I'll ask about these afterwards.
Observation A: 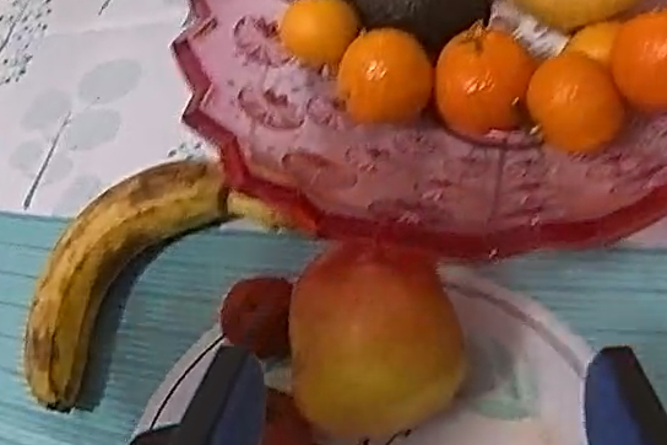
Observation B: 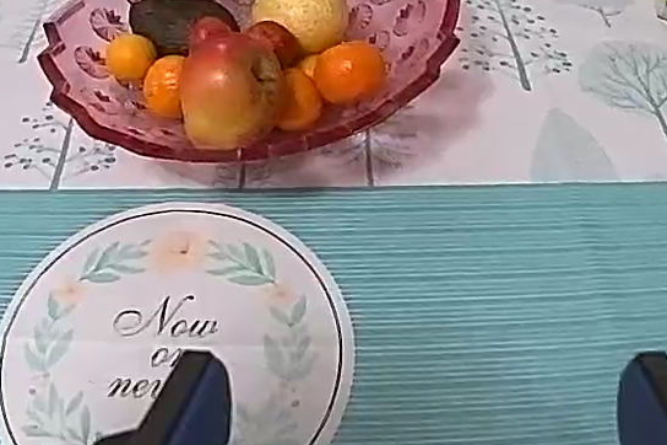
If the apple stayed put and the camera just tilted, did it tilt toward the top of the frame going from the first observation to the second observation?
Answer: no
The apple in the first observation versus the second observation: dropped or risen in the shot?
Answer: dropped
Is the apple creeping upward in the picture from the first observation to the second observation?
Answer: yes
